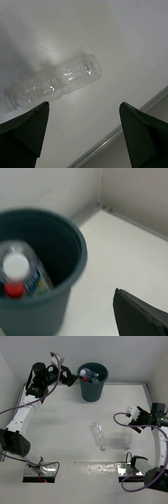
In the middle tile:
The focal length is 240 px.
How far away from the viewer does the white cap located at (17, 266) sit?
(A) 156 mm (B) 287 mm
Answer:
(B) 287 mm
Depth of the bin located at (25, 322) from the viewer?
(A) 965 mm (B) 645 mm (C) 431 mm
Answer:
(C) 431 mm
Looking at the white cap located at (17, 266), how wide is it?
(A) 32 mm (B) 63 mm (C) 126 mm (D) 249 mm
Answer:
(A) 32 mm
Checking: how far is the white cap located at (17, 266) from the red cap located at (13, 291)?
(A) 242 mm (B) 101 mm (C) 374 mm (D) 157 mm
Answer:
(B) 101 mm
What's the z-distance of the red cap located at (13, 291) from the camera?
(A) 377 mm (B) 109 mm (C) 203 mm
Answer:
(A) 377 mm
